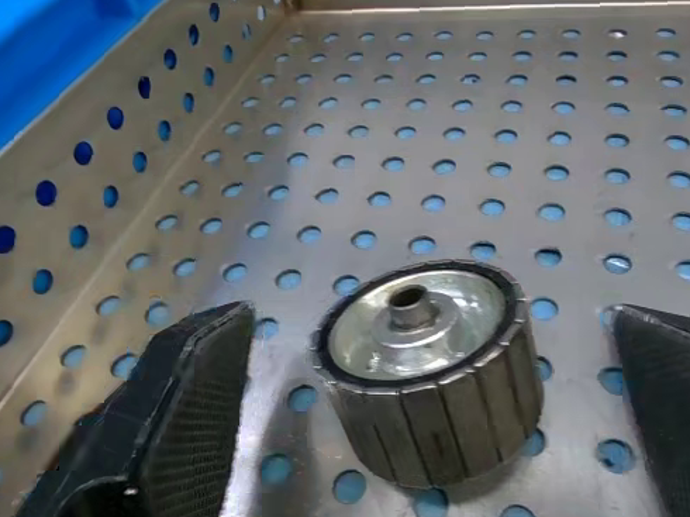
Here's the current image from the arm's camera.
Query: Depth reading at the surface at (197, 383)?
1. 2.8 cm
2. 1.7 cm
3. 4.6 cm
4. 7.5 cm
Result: 4.
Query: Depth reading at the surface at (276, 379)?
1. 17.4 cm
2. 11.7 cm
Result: 2.
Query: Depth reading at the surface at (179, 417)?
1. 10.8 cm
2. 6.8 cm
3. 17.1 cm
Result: 2.
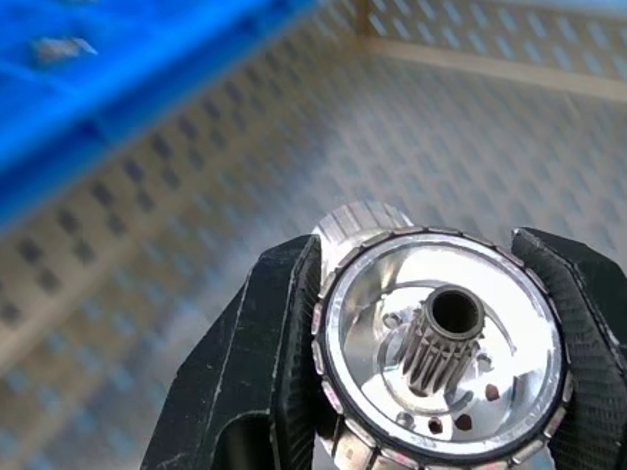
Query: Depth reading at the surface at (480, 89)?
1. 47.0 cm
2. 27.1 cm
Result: 2.
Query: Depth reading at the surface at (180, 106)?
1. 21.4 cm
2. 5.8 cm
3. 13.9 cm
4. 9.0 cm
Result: 1.
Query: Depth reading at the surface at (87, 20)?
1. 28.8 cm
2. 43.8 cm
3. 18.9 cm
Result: 1.
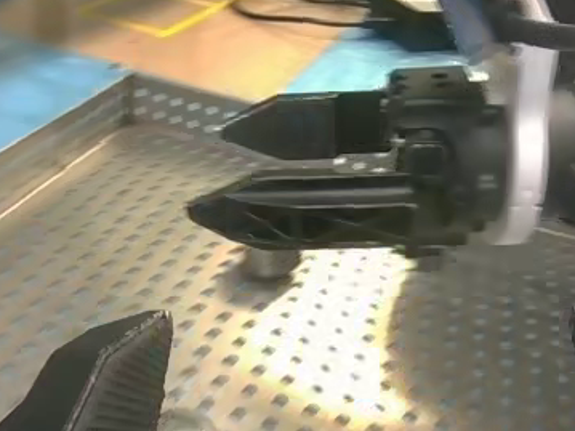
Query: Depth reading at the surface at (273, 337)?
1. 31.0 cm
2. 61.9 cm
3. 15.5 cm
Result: 1.
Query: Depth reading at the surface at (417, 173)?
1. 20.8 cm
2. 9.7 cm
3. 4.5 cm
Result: 1.
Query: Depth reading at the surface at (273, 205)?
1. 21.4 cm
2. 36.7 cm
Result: 1.
